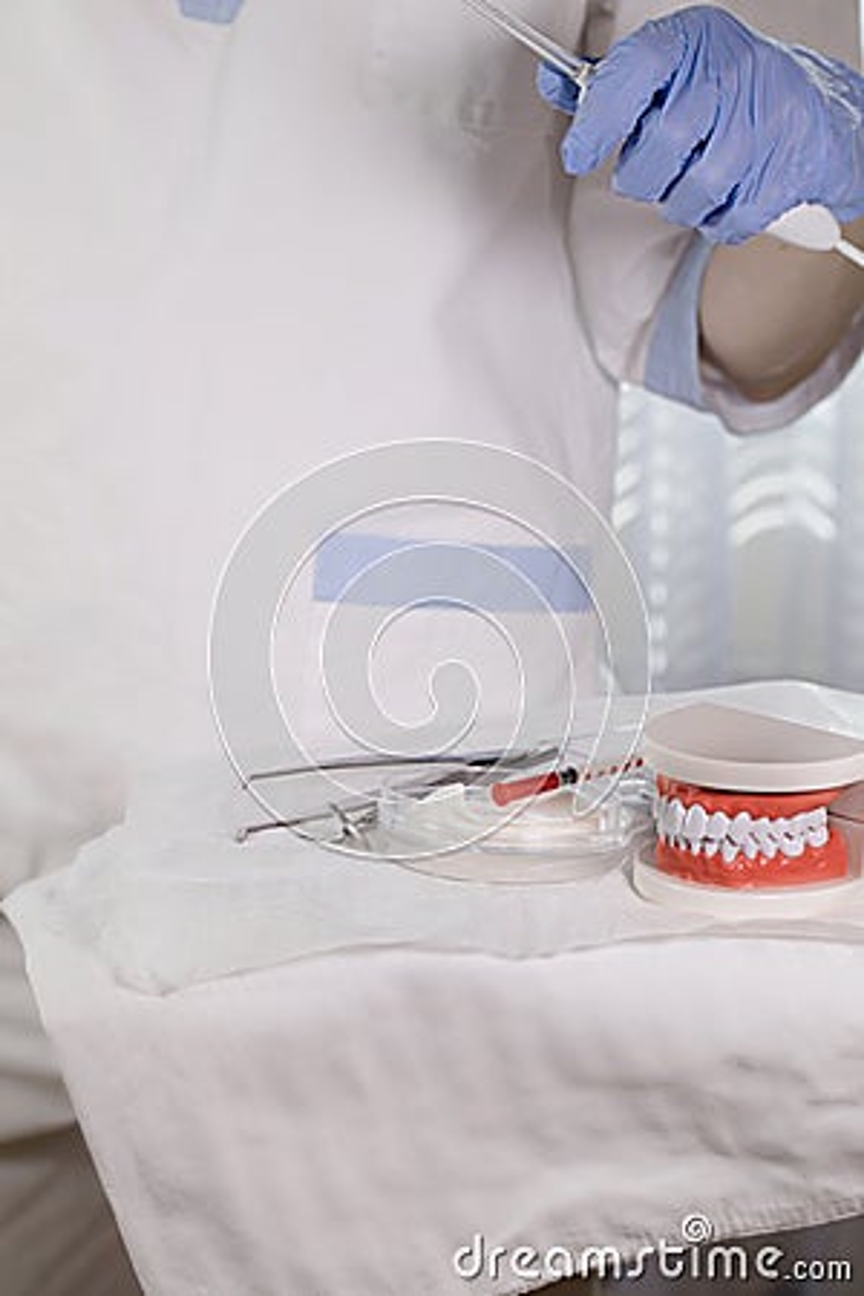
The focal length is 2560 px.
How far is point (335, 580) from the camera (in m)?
1.066
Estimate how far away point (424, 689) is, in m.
1.097
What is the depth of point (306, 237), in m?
1.158
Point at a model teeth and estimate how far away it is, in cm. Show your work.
Location: (738, 830)
Opposite edges: (658, 828), (828, 836)
Size in the image = sqrt((828 - 658)^2 + (836 - 828)^2) = 170 px
Physical size ≈ 5.7 cm
Distance from the camera = focal length * physical size / size in the image = 2560 * 5.7 / 170 = 85.8 cm
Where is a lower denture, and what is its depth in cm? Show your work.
Location: (744, 848)
Opposite edges: (660, 839), (845, 853)
Size in the image = sqrt((845 - 660)^2 + (853 - 839)^2) = 186 px
Physical size ≈ 6.2 cm
Distance from the camera = focal length * physical size / size in the image = 2560 * 6.2 / 186 = 85.3 cm
